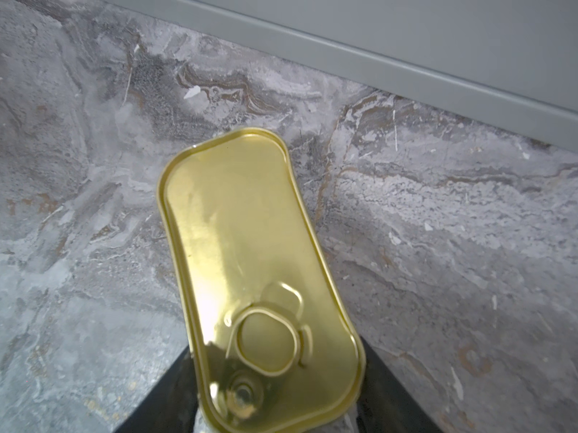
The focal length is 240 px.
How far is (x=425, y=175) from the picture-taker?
0.144 meters

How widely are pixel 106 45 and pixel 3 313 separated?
0.604 feet

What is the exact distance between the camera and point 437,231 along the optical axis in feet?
0.449

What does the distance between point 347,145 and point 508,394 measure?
13.8 cm

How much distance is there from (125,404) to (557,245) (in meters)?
0.236

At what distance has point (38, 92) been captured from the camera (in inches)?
6.61

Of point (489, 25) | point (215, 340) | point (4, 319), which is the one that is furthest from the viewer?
point (4, 319)

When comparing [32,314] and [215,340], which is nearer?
[215,340]

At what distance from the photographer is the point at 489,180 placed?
0.466 feet

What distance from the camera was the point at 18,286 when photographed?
0.137 meters

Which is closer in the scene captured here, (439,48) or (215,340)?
(215,340)

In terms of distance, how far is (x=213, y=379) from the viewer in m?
0.073

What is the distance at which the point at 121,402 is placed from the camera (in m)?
0.122

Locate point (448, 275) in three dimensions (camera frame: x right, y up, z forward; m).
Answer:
(0.083, -0.029, 0.132)

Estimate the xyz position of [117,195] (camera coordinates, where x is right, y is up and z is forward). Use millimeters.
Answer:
(-109, 12, 148)

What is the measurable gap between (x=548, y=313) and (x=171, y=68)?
0.259 metres

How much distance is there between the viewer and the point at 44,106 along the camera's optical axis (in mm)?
165
